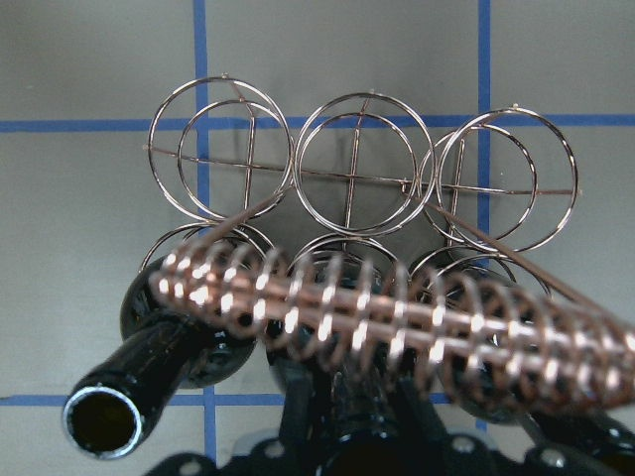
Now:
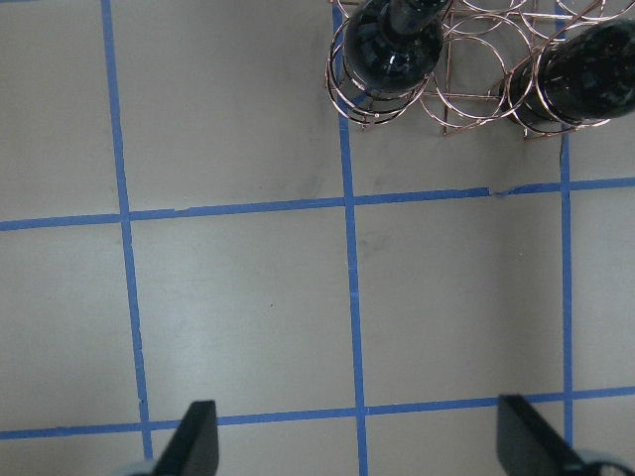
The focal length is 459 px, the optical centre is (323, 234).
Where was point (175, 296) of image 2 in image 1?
out of view
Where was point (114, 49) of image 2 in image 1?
out of view
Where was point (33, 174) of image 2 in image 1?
out of view
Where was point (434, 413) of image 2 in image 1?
out of view
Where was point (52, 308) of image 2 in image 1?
out of view
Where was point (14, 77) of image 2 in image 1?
out of view
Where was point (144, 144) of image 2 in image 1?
out of view
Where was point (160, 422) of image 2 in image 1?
out of view
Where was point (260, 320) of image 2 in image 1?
out of view
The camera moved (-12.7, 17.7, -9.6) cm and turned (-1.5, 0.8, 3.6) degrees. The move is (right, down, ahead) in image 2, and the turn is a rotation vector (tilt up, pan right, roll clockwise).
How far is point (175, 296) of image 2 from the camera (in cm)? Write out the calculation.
In image 1: out of view, so can't triangulate
Depth ≈ 50.9 cm
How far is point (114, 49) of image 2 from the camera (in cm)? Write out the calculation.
In image 1: out of view, so can't triangulate
Depth ≈ 48.5 cm
